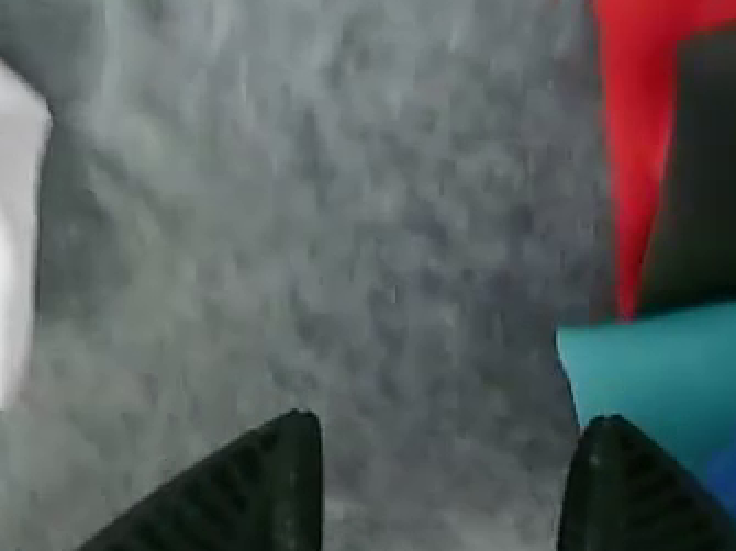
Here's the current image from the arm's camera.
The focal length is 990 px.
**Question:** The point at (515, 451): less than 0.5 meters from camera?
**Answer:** yes

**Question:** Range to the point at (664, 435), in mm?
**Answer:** about 173 millimeters

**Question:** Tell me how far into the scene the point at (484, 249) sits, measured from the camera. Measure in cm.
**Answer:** about 21.3 centimeters

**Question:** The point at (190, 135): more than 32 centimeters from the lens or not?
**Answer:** no

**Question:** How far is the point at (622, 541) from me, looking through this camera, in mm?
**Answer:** about 103 millimeters

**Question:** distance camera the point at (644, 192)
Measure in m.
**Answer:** about 0.196 meters

